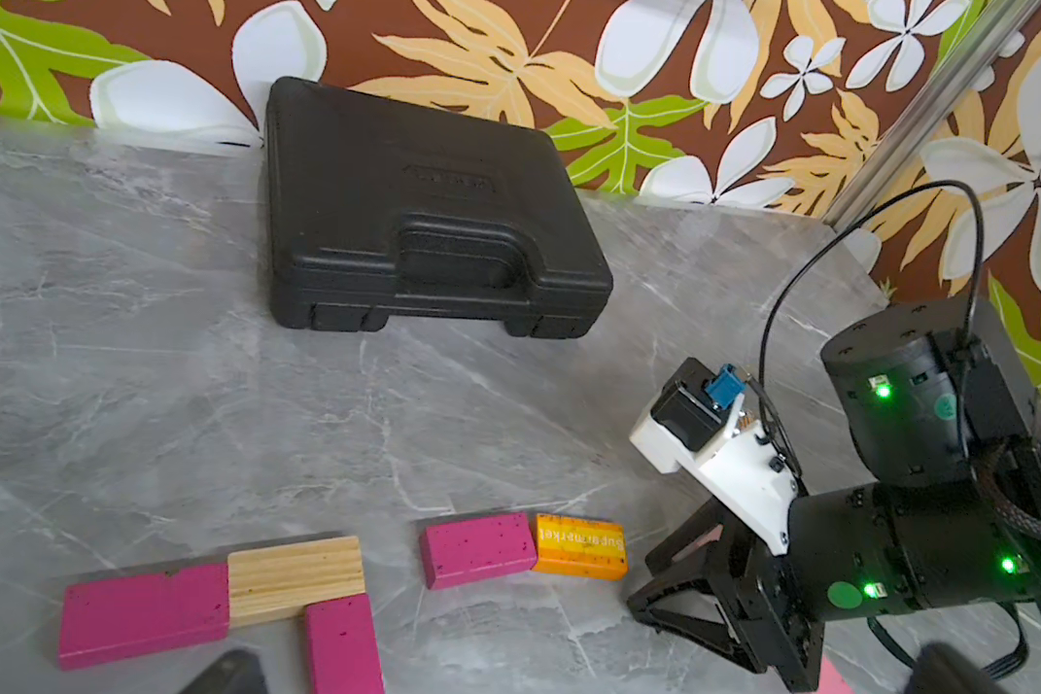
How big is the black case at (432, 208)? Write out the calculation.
True size ≈ 23.0 cm
Edge pixels: (263, 203), (586, 214)
Size in pixels = √((586 − 263)² + (214 − 203)²) = 323 px
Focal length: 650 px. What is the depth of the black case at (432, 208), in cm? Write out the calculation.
Distance = focal length × true size / size in pixels = 650 × 23.0 / 323 = 46.3 cm
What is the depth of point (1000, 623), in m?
0.518
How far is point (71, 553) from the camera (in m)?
0.293
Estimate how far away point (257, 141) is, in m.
0.538
